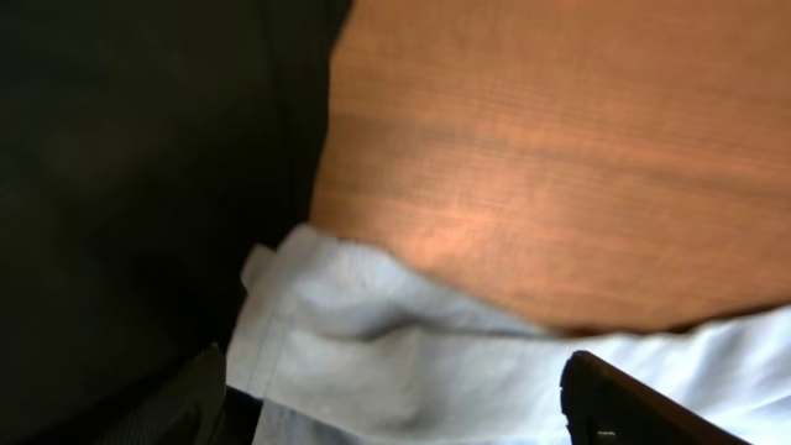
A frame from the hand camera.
Operator: Answer right or left: where is the pale blue cloth at pixel [380, 360] relative to the large black garment at pixel [163, 93] in the photo?
Robot: Right.
Operator: Does a 20 centimetres forward stroke of the gripper carry the fingertips past the large black garment at pixel [163, 93]?
Robot: Yes.
Operator: Is the pale blue cloth at pixel [380, 360] down or up from the large black garment at pixel [163, 93] as it appears in the image?
Robot: Down.
